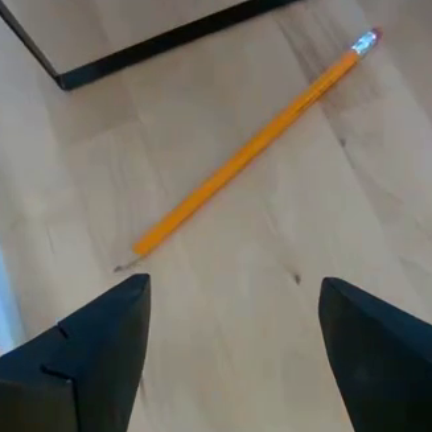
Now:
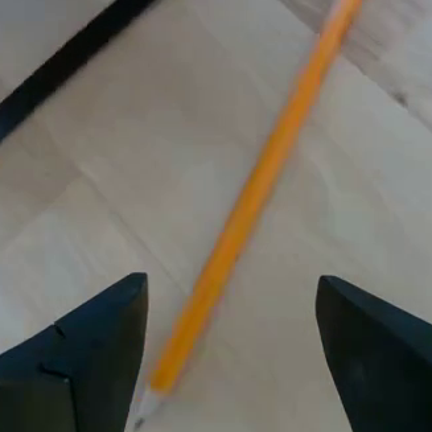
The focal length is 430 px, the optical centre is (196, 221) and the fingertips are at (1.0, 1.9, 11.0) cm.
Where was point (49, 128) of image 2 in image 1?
[128, 83]
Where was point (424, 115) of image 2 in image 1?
[352, 158]
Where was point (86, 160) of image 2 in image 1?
[143, 110]
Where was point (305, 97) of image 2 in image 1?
[286, 119]
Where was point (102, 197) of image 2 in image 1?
[144, 134]
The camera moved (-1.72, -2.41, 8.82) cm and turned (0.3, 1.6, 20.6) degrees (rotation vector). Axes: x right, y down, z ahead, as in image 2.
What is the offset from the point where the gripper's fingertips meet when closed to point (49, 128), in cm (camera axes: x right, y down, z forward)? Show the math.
In image 1: (128, 83)
Lens distortion: small
Corrected for the turn = (128, 83) rotated by (-0.3, -1.6, -20.6) degrees = (72, 120)
Disparity in x = 72 - 49 = 23 px
Pixels from centre = 72 - 196 = -124 px
Depth = (focal length * move right - pixels from centre * move ahead) / disparity = (430 * (-1.72) - (-124) * 8.82) / 23 = (-739.6 - (-1093.68)) / 23 = 354.08 / 23 = 15.4 cm
Right of the camera = (x - centre x) * depth / focal length = (49 - 196) * 15.4 / 430 = -5.3 cm
Down from the camera = (y - centre y) * depth / focal length = (128 - 221) * 15.4 / 430 = -3.3 cm
From the fingertips = (right, down, depth) - fingertips = (-5.3, -3.3, 15.4) - (1.0, 1.9, 11.0) = (-6.3, -5.2, 4.4) cm
If I closed now, would that point be between the fingertips? no
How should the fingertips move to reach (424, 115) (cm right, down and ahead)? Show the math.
In image 1: (352, 158)
Lens distortion: small
Corrected for the turn = (352, 158) rotated by (-0.3, -1.6, -20.6) degrees = (307, 113)
Disparity in x = 307 - 424 = -117 px
Pixels from centre = 307 - 196 = 111 px
Depth = (focal length * move right - pixels from centre * move ahead) / disparity = (430 * (-1.72) - 111 * 8.82) / (-117) = (-739.6 - 979.02) / (-117) = -1718.62 / (-117) = 14.7 cm
Right of the camera = (x - centre x) * depth / focal length = (424 - 196) * 14.7 / 430 = 7.8 cm
Down from the camera = (y - centre y) * depth / focal length = (115 - 221) * 14.7 / 430 = -3.6 cm
From the fingertips = (right, down, depth) - fingertips = (7.8, -3.6, 14.7) - (1.0, 1.9, 11.0) = (6.8, -5.5, 3.7) cm
If I closed now, would that point be between the fingertips? no
